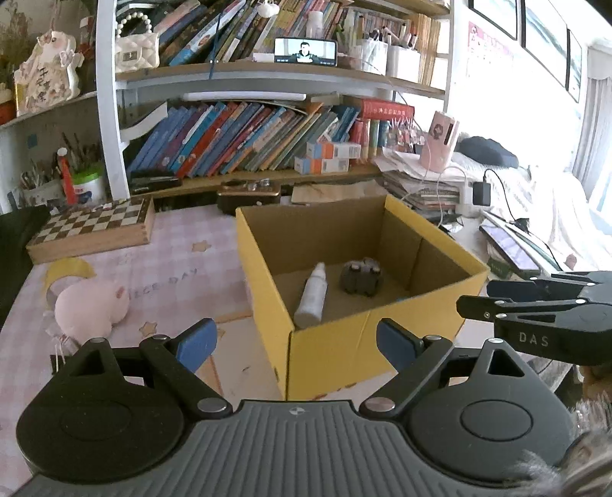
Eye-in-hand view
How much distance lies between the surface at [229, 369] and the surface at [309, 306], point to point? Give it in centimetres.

about 12.0 cm

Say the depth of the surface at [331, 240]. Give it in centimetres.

about 43.6 cm

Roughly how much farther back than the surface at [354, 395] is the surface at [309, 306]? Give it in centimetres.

about 6.7 cm

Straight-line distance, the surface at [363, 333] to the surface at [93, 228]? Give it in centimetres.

about 51.1 cm

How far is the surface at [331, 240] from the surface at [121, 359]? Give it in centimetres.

about 38.0 cm

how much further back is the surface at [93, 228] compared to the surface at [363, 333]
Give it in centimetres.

about 22.2 cm

